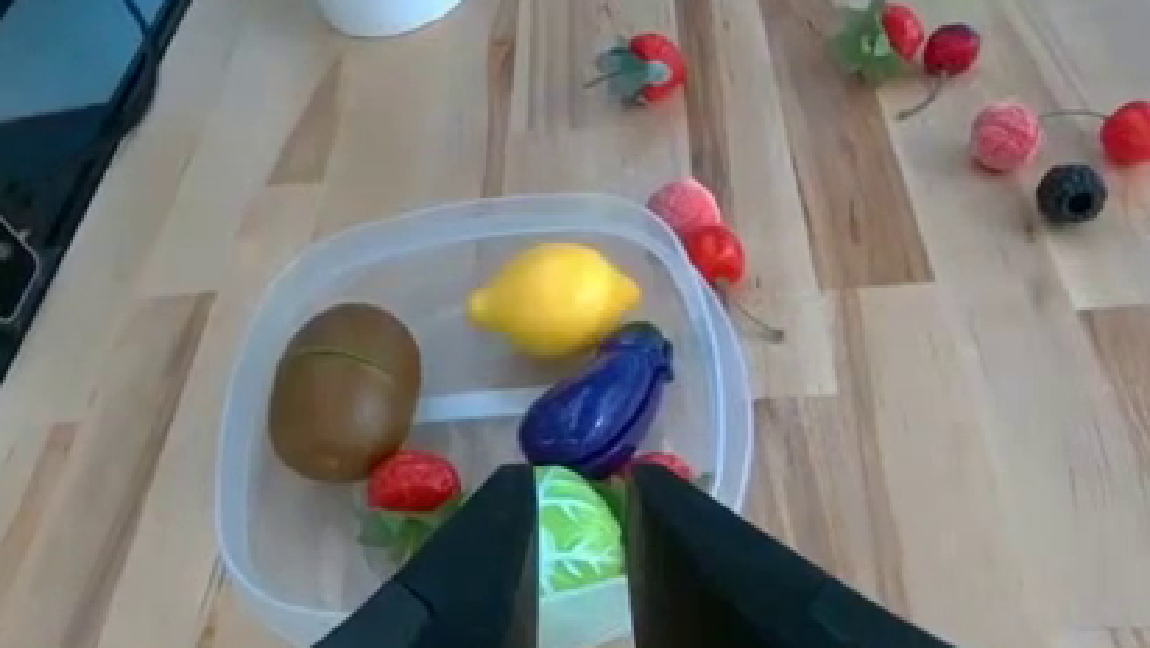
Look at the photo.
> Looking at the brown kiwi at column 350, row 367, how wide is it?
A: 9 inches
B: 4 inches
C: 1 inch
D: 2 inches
D
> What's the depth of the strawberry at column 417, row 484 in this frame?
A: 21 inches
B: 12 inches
B
